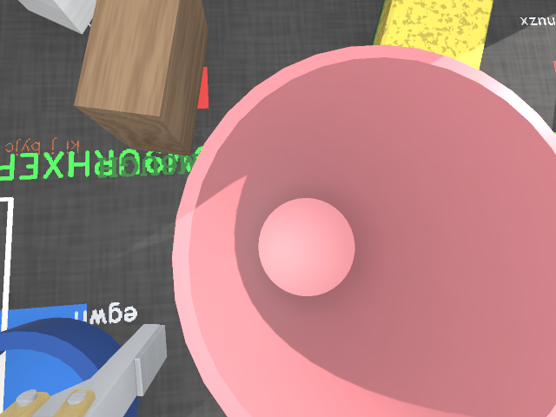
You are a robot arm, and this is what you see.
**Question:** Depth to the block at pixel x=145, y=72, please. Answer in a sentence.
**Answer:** That's 11.7cm.

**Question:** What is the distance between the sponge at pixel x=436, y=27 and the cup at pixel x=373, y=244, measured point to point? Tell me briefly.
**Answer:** About 13.0cm.

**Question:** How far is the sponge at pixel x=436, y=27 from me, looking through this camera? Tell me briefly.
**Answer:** 15.7cm or so.

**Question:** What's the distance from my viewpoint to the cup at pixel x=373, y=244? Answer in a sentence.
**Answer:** The cup at pixel x=373, y=244 sits about 14.3cm away.

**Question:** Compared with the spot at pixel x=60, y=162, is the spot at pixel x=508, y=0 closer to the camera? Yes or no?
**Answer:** No.

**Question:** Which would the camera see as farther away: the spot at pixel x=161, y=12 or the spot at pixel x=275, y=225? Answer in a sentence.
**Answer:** It's the spot at pixel x=275, y=225.

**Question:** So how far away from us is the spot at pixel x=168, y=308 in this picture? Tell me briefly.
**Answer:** Somewhere near 15.5cm.

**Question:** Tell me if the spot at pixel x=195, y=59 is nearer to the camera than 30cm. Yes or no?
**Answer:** Yes.

